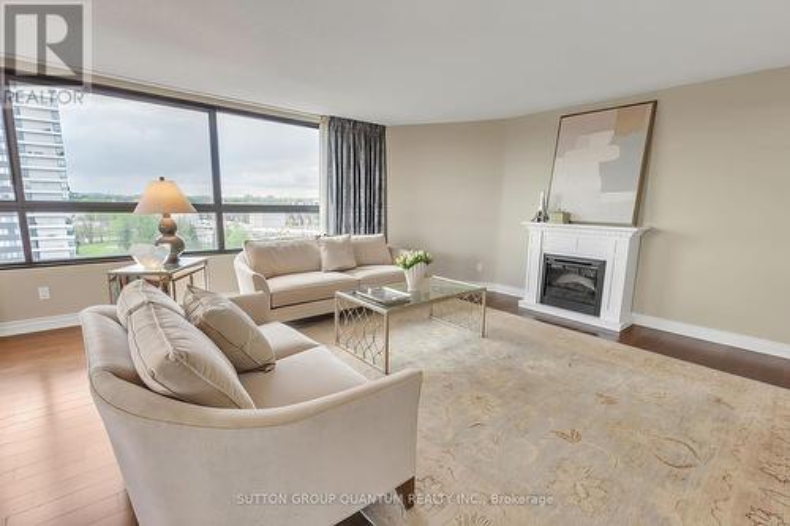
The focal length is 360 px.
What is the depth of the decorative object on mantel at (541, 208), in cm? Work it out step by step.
Opposite edges: (544, 191), (534, 222)
Real size ≈ 38.6 cm
Apparent size = √((544 - 534)² + (222 - 191)²) = 33 px
Distance = focal length · real size / apparent size = 360 · 38.6 / 33 = 421.1 cm
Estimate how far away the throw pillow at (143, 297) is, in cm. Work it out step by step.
Opposite edges: (116, 311), (184, 311)
Real size ≈ 28.1 cm
Apparent size = 184 - 116 = 68 px
Distance = focal length · real size / apparent size = 360 · 28.1 / 68 = 148.8 cm
